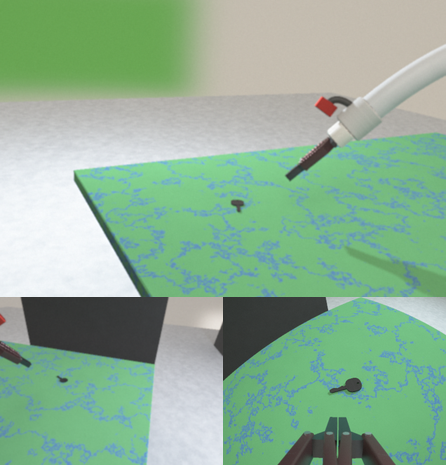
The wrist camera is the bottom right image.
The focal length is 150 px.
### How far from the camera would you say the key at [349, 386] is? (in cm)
24.8 centimetres

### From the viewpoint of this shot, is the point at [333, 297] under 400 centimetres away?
Yes

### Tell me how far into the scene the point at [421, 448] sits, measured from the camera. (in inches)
6.7 inches

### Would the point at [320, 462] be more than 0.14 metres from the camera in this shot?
Yes

